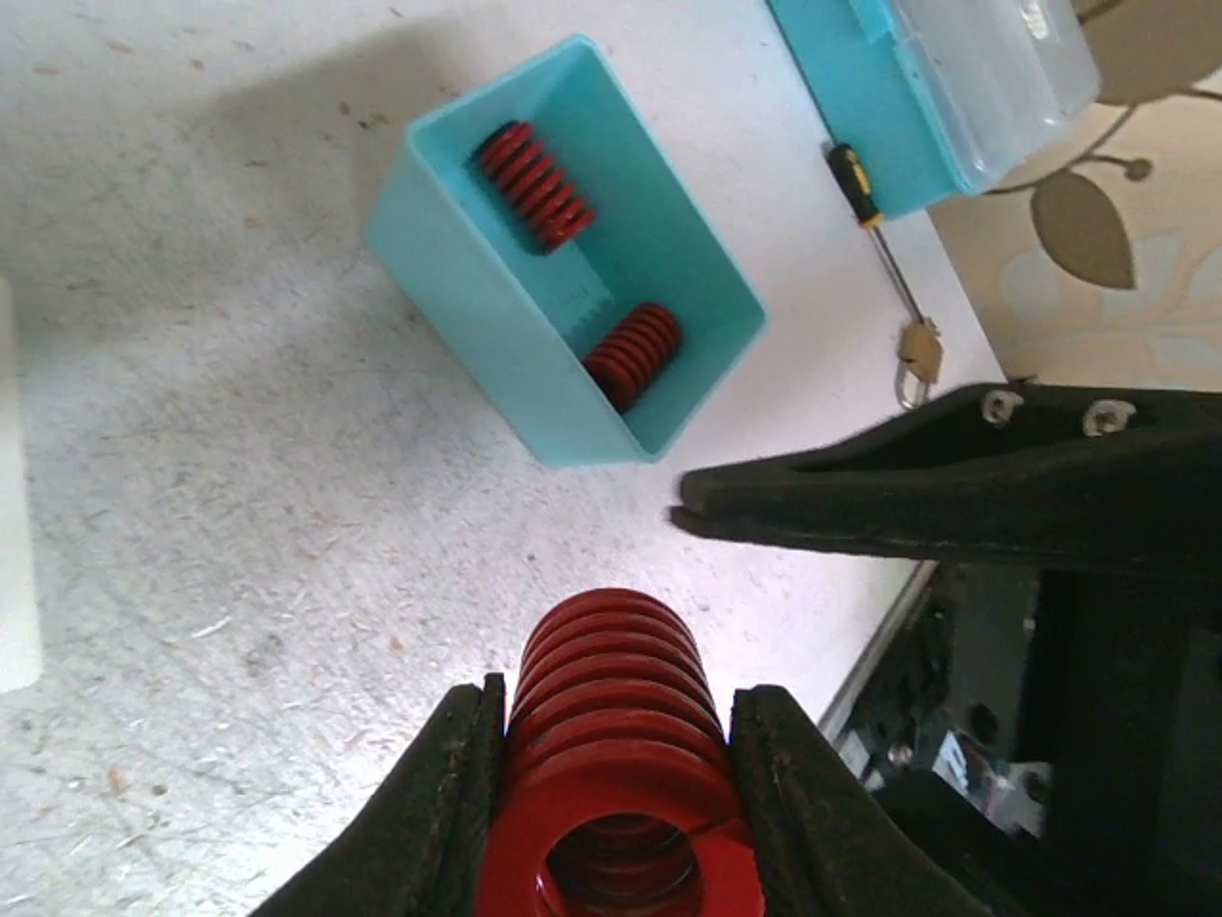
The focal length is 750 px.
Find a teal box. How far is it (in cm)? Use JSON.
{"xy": [520, 314], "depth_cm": 26.1}
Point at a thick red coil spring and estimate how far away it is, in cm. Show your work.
Position in the image: (516, 161)
Edges: (496, 134), (573, 236)
Size in the image = sqrt((573 - 496)^2 + (236 - 134)^2) = 128 px
Actual size ≈ 5.3 cm
Distance = focal length * actual size / size in the image = 750 * 5.3 / 128 = 31.1 cm
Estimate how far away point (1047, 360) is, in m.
0.64
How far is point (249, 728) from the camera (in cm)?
24.5
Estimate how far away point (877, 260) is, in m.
0.54
